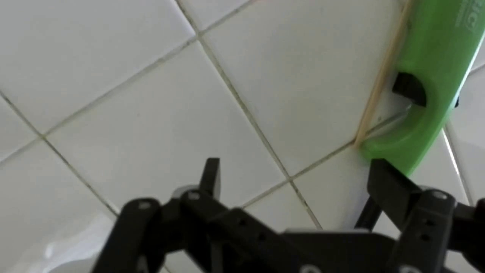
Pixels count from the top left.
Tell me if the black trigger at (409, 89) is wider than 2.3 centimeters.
No.
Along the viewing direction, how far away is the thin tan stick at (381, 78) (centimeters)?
17.9 centimeters.
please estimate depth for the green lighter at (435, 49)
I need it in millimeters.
156 millimeters.
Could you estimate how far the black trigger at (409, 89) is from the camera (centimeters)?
17.1 centimeters.
